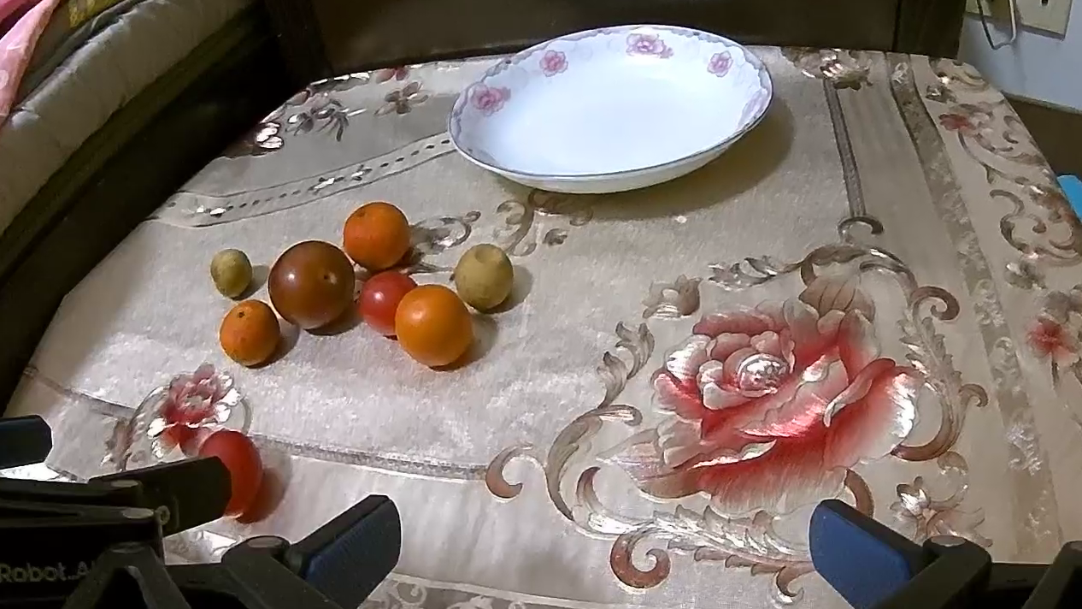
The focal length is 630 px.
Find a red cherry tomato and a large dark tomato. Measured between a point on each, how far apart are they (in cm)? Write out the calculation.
Red cherry tomato: at (387, 301), depth ≈ 25.9 cm
Large dark tomato: at (312, 286), depth ≈ 26.2 cm
Offset across the image ≈ 4.0 cm
Depth offset = 26.2 - 25.9 = 0.3 cm
Total distance = sqrt(offset across the image^2 + depth offset^2) = sqrt(4.0^2 + 0.3^2) = 4.0 cm
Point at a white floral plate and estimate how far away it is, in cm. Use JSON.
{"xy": [609, 124], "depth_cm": 35.5}
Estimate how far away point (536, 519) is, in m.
0.21
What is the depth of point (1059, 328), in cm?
22.3
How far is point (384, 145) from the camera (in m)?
0.39
